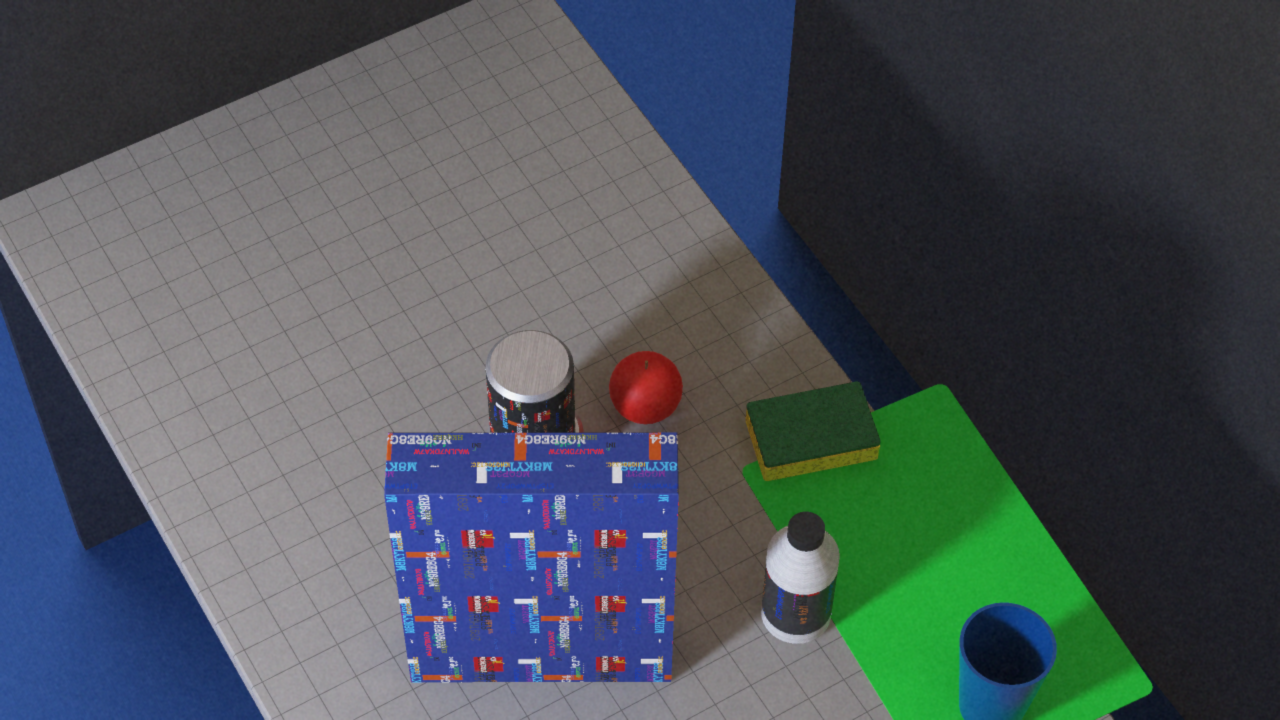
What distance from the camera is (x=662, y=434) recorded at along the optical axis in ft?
6.129

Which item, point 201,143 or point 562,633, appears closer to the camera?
point 562,633

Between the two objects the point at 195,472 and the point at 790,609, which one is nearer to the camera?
the point at 790,609

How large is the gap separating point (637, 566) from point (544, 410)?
0.701 ft

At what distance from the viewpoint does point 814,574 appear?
6.622ft

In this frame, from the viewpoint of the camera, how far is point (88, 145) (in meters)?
2.377

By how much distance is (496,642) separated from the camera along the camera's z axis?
6.635ft

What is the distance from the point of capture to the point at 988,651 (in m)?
2.050

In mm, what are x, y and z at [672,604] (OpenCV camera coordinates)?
(26, 193, 1973)

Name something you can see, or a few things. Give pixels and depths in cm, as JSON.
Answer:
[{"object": "box", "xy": [535, 554], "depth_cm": 190.8}, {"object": "can", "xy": [530, 384], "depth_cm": 207.6}]

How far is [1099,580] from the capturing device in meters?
2.800

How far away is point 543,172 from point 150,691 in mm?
803

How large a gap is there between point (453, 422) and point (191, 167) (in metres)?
0.393

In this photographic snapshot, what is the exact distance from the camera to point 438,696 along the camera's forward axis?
2072mm

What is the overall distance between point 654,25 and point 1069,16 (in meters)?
1.087

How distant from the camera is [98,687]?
2.772 meters

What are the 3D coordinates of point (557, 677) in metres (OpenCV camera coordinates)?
(-0.069, 0.264, 2.073)

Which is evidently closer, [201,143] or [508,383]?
[508,383]
